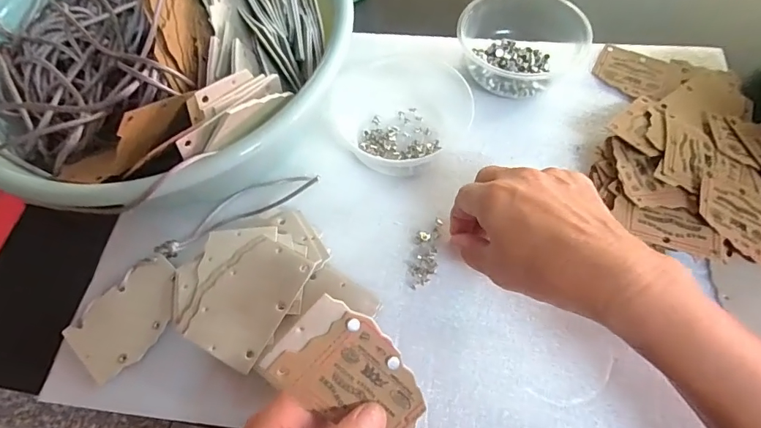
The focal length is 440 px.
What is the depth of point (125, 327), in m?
0.320
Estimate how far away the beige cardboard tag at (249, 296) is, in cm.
30.7
